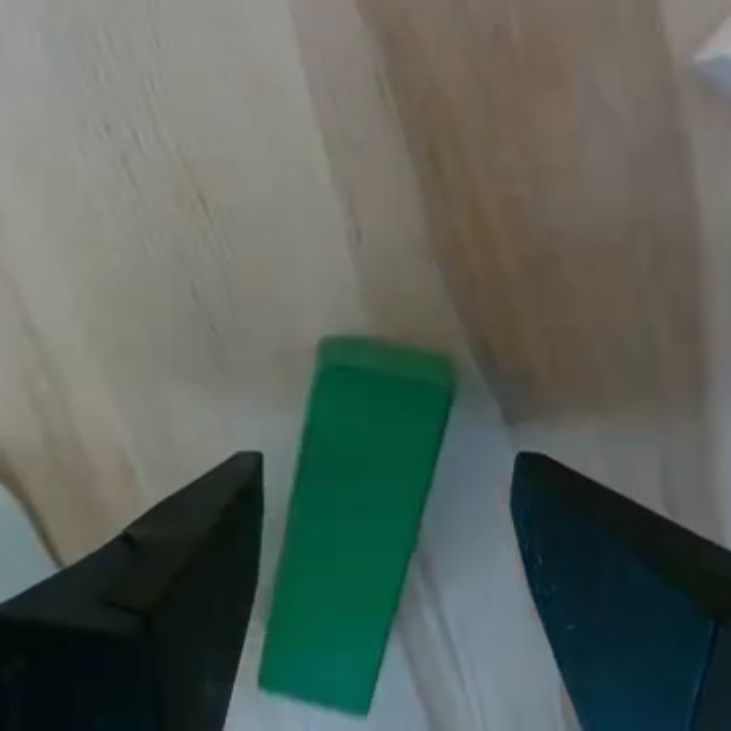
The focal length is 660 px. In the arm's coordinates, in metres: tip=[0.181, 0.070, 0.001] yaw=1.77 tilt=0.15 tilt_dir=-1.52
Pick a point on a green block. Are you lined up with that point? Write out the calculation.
Green block: pixel (382, 384)
Going straight down, the gripper lands at: (401, 474)
Gap right in the picture ≈ -0.004 m
Gap up in the picture ≈ 0.016 m
Picture right, in the arm's axes = (cos(yaw), sin(yaw)) = (cos(1.77), sin(1.77)) = (-0.198, 0.980)
Picture up, in the arm's axes = (-sin(yaw), cos(yaw)) = (-0.980, -0.198)
Move = gap right * picture right + gap up * picture up = -0.004 * (-0.198, 0.980) + 0.016 * (-0.980, -0.198) = (-0.015, -0.007) m
Target = tip + move = (0.181, 0.070) + (-0.015, -0.007) = (0.166, 0.063) m
Distance to move = sqrt((-0.015)^2 + (-0.007)^2) = 0.017 m
Lined up (within 0.02 m)? 0.017 < 0.02, so yes
